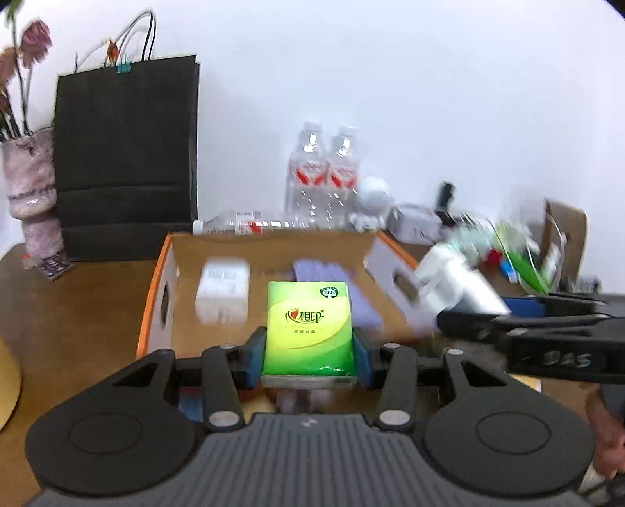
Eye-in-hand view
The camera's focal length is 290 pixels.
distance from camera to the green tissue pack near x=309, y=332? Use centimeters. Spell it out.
fourteen centimetres
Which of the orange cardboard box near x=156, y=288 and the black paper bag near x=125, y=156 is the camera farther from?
the black paper bag
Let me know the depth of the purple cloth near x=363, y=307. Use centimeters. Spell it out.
forty centimetres
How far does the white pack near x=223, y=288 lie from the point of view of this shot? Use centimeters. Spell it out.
thirty-four centimetres
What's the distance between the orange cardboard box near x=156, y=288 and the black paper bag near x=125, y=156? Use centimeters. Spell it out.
twenty-four centimetres
